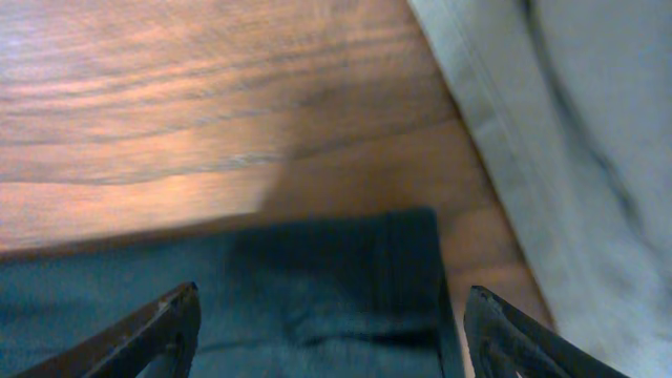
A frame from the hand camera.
My fingers vs the dark garment seen at (326,305): how far apart, left to right?
Answer:
left 2 mm
How far does the hand need to go straight ahead to be even with the dark garment seen at (326,305)?
Answer:
around 18 mm
